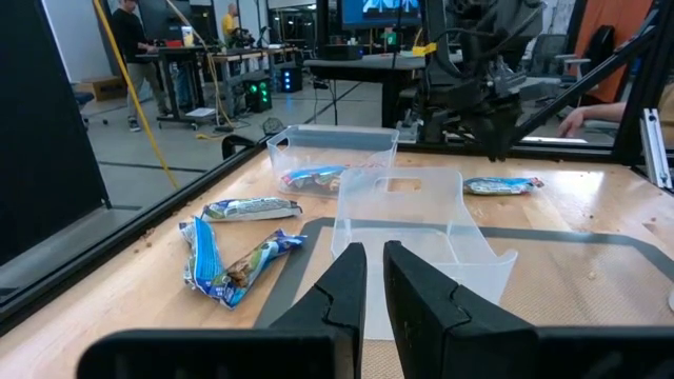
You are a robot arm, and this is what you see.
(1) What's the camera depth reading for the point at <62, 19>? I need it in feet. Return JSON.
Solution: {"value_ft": 14.5}
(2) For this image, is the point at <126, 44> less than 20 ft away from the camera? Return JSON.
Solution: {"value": true}
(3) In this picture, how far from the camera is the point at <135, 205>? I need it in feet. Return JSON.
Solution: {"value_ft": 8.0}
